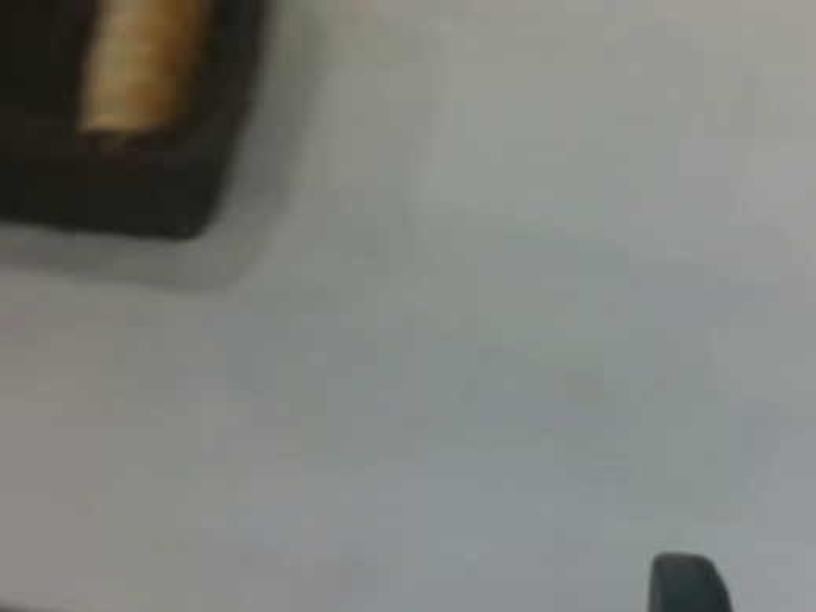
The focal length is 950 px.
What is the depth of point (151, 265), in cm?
48.5
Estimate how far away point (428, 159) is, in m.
0.521
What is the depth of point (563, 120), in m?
0.537
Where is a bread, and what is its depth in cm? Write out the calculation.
Position in the image: (143, 65)
Edge pixels: (87, 59), (194, 72)
Span in the image = √((194 − 87)² + (72 − 59)²) = 108 px
Physical span ≈ 5.6 cm
Distance from the camera = focal length × physical span / span in the image = 950 × 5.6 / 108 = 49.3 cm
